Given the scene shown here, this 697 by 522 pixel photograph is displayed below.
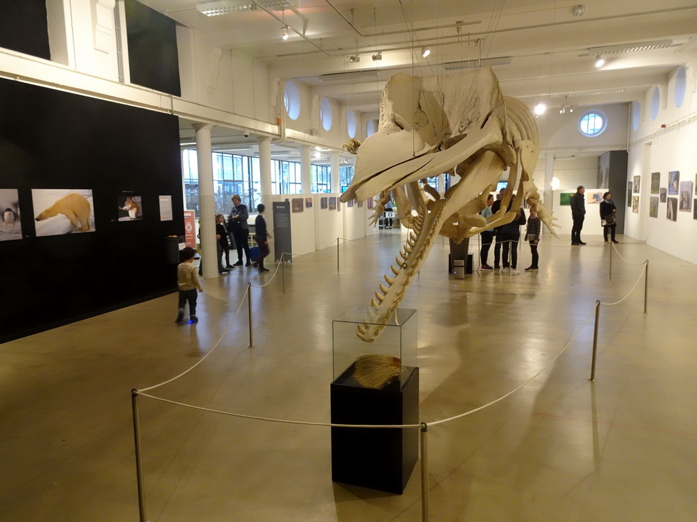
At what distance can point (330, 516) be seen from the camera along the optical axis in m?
3.07

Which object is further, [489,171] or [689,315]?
[689,315]

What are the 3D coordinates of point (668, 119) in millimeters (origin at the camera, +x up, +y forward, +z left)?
(4412, 15133, -9983)

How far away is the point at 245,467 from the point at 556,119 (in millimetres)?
21940

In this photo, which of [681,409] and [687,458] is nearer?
[687,458]

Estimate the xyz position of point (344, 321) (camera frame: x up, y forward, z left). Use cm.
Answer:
(-42, 339, 3)

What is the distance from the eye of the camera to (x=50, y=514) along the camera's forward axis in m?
3.14

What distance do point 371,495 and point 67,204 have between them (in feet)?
22.4

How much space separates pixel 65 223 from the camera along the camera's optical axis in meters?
7.62

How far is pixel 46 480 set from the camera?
11.5ft

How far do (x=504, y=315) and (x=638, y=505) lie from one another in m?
4.83

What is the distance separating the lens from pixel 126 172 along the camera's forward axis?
28.9 ft

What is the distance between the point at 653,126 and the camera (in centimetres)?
1675

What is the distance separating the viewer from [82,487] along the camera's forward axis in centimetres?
342

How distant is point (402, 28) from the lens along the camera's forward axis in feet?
36.0

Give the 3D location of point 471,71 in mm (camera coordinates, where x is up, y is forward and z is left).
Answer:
(2067, 5281, -1339)

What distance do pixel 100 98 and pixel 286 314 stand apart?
480 centimetres

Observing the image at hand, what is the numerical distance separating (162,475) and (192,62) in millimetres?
9135

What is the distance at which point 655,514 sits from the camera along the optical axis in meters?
3.00

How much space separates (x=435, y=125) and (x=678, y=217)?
12276mm

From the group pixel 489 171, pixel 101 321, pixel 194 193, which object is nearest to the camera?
pixel 489 171

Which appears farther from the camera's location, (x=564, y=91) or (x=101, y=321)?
(x=564, y=91)

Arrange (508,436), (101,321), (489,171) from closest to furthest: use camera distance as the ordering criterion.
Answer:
(508,436) → (489,171) → (101,321)
